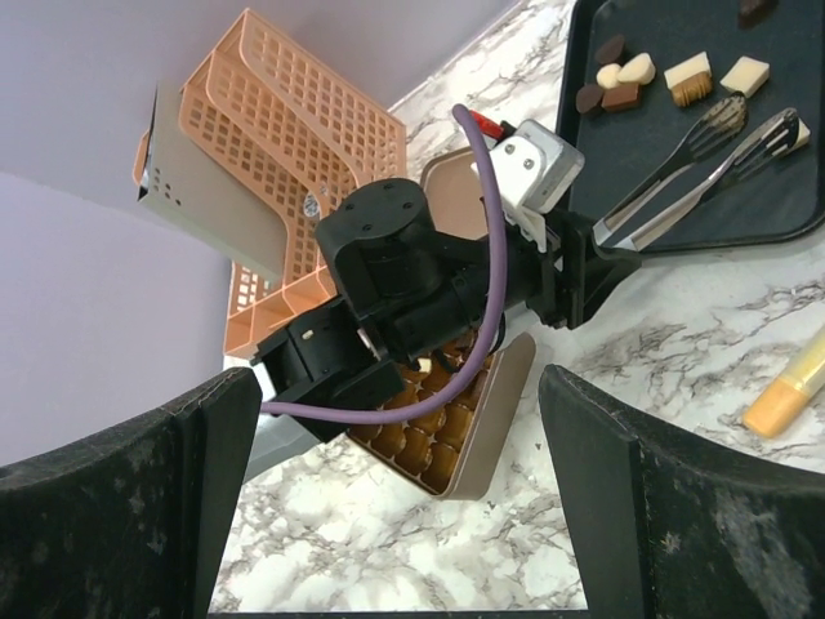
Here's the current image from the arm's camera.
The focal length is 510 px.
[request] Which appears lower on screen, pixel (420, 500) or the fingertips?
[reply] pixel (420, 500)
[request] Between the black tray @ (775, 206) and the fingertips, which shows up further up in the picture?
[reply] the black tray @ (775, 206)
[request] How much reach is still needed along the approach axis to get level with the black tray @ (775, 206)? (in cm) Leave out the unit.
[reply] 24.0
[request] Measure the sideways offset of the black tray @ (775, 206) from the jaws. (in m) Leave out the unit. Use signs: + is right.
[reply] 0.294
